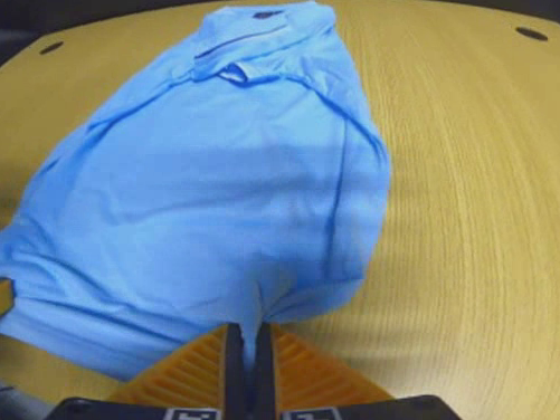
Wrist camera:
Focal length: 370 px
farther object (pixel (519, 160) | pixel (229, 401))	Pixel (519, 160)
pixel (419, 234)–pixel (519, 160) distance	13.3 centimeters
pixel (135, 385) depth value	8.9 centimeters
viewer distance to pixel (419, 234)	22.4 centimeters
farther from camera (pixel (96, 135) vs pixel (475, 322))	Pixel (96, 135)
